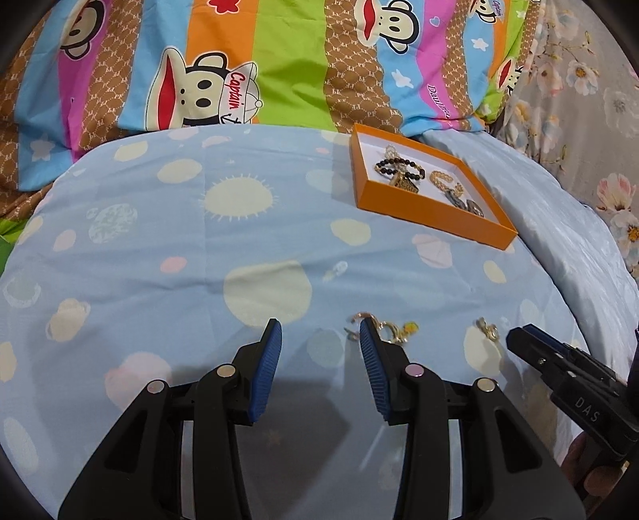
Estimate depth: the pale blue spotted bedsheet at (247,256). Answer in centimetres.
16.3 centimeters
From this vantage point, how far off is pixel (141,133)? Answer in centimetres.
30.2 centimeters
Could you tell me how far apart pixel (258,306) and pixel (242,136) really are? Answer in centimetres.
26.0 centimeters
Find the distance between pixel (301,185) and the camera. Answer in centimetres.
23.6 centimeters
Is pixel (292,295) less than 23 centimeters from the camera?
Yes
